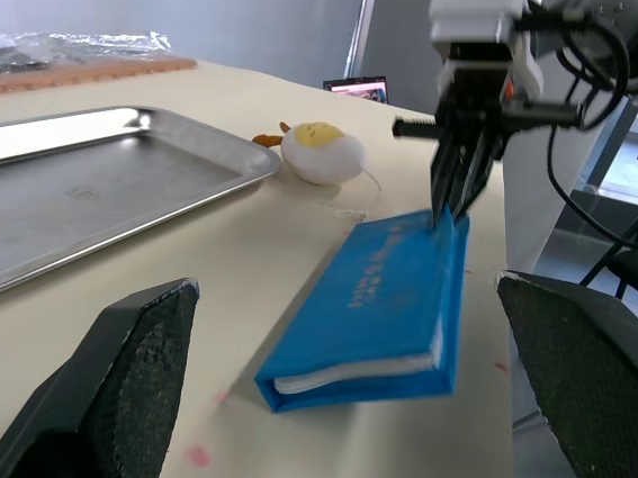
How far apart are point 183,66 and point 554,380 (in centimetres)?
81.1

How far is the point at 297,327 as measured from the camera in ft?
0.720

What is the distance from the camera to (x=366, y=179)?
17.78 inches

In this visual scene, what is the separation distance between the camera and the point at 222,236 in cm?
31.7

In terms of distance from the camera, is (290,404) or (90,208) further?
(90,208)

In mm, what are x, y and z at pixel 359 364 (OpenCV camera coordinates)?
(16, 51, 179)

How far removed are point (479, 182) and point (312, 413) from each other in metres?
0.177

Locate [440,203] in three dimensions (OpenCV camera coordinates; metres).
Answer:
(0.076, -0.022, 0.280)

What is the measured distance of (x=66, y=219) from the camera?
30.9 cm

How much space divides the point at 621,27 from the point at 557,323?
0.320 m

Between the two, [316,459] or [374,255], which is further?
[374,255]

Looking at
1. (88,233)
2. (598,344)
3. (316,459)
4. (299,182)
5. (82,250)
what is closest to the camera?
(598,344)

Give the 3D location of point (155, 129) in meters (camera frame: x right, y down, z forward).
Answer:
(-0.177, -0.118, 0.476)

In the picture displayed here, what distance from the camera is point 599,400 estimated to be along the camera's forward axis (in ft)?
0.224

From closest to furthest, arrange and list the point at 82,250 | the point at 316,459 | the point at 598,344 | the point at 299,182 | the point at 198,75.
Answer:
the point at 598,344, the point at 316,459, the point at 82,250, the point at 299,182, the point at 198,75

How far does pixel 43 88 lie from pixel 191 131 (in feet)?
0.853

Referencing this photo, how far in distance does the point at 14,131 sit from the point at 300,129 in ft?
0.795

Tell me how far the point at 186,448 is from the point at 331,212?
24.0 centimetres

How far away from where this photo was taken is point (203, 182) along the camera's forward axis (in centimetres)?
39.5

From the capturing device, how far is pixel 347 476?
17.8 cm

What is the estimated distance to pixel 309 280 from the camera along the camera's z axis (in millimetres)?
290

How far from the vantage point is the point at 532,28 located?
0.772 ft

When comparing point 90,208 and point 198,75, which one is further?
point 198,75
